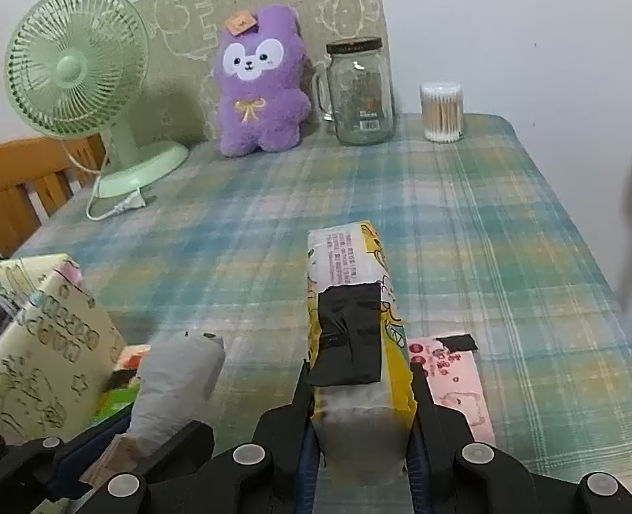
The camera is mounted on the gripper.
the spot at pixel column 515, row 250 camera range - 11.7 in
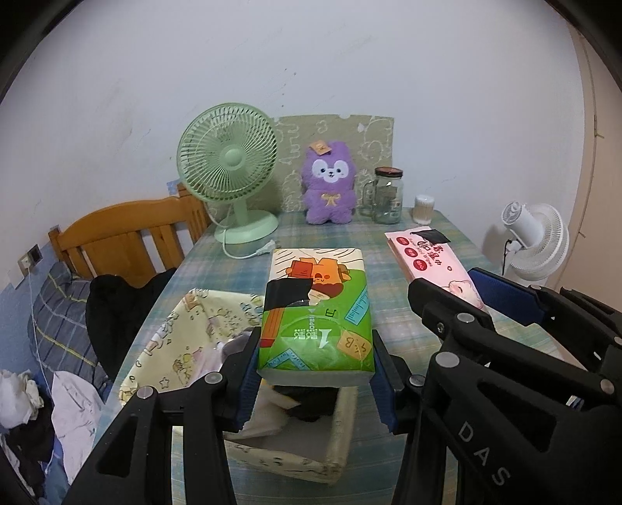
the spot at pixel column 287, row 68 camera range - 17.6 in
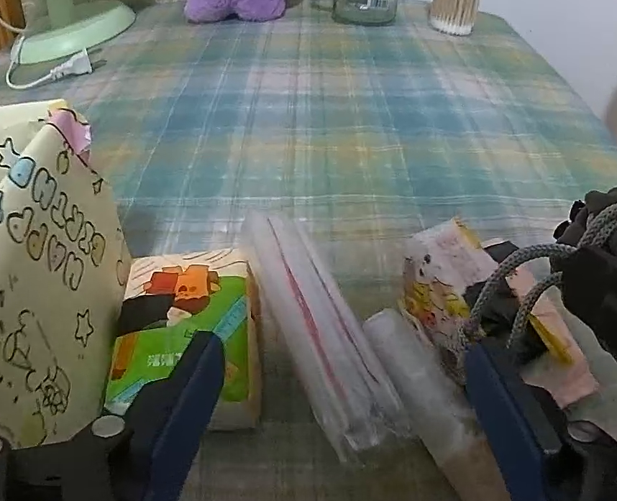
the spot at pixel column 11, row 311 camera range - 3.8 in
